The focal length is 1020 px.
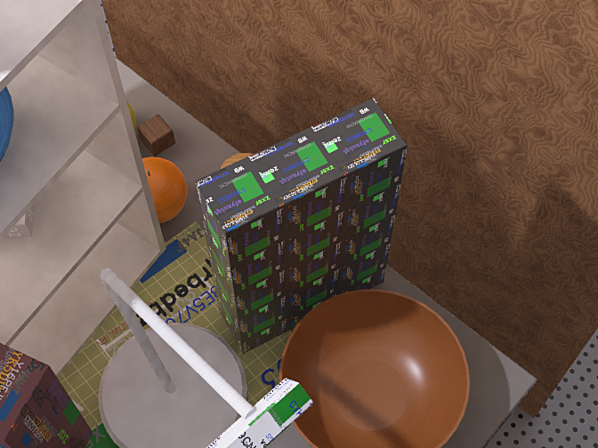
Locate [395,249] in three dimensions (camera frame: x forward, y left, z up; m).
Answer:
(1.654, -0.156, -0.041)

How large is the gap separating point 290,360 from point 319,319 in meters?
0.06

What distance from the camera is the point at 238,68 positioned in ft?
5.20

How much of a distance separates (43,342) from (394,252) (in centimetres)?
68.6

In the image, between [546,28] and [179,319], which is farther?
[179,319]

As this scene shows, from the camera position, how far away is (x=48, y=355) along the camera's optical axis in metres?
1.14

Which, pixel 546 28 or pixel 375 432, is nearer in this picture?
pixel 546 28

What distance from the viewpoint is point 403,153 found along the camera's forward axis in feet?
3.06

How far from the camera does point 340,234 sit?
1.01 metres

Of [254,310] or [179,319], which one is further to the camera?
[179,319]

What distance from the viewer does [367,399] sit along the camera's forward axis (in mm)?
1122

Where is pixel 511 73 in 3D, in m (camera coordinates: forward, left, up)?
(1.112, -0.231, 0.164)

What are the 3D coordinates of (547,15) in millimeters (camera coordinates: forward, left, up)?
(1006, -245, 205)

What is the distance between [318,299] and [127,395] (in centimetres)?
23.3

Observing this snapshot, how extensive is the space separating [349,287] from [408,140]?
0.30 metres

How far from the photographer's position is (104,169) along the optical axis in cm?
107.5

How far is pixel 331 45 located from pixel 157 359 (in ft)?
1.65

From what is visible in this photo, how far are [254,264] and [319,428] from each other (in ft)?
0.75

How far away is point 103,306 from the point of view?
116.9 cm

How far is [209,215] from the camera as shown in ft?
3.01

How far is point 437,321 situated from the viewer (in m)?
1.10
